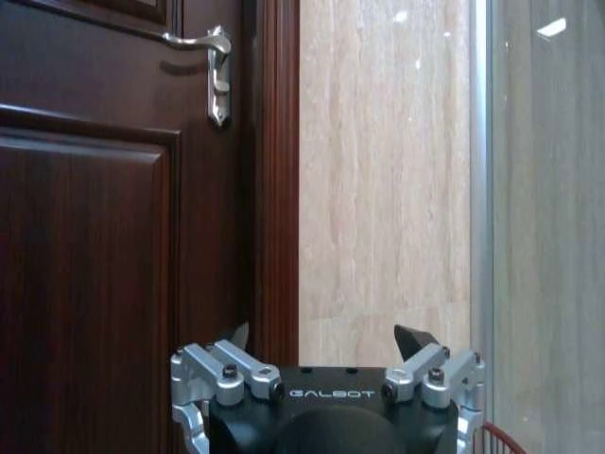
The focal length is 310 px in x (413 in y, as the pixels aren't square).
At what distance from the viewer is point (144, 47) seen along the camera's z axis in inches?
21.74

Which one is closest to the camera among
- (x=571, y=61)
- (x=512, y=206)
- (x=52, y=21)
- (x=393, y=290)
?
(x=52, y=21)

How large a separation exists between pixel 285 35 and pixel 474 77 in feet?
1.706

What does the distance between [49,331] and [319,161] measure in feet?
1.639

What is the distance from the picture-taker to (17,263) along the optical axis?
0.477 m

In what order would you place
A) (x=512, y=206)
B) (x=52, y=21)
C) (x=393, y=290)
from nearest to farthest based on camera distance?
(x=52, y=21) → (x=393, y=290) → (x=512, y=206)

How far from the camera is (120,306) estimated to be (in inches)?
21.10

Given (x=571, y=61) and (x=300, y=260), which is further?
(x=571, y=61)

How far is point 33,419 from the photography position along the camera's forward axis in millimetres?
488

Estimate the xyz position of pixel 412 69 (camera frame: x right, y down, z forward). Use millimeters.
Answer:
(241, -272, 700)

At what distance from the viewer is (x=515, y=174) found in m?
0.862

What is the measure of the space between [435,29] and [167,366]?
0.800 m

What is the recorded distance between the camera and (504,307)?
0.764 metres

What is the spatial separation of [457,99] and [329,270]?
47.4 cm

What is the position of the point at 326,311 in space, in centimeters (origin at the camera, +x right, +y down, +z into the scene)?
(3.9, 11.8, 59.4)

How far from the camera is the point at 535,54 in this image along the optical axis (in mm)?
934

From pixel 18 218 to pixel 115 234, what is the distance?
5.11 inches

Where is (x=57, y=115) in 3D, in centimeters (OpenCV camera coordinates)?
(-40.1, -13.7, 49.8)

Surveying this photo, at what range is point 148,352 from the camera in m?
0.555

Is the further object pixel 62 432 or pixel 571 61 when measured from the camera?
pixel 571 61

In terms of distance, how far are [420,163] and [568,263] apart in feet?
2.297

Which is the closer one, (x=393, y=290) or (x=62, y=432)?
(x=62, y=432)

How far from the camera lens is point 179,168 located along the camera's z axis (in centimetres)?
57.6
